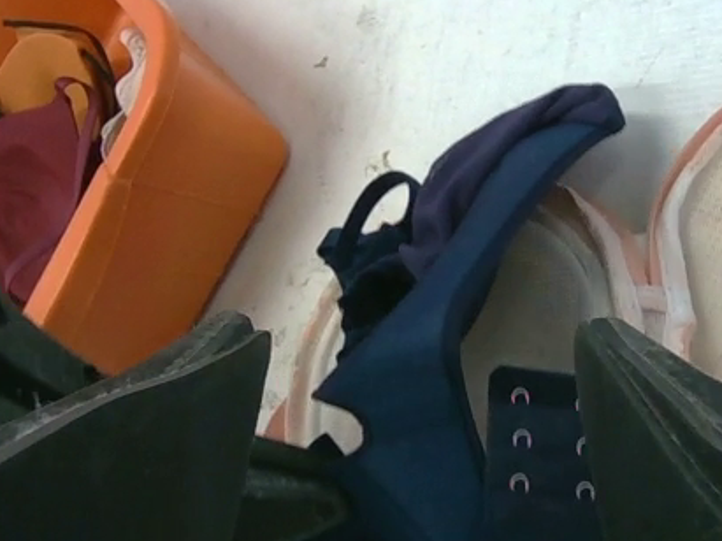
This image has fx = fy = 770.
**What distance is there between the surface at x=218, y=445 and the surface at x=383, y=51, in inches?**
approx. 12.7 inches

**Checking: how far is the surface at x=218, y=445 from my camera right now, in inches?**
approx. 4.9 inches

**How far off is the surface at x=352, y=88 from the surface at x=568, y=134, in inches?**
approx. 7.4 inches

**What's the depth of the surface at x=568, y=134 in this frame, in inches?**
approx. 10.2 inches

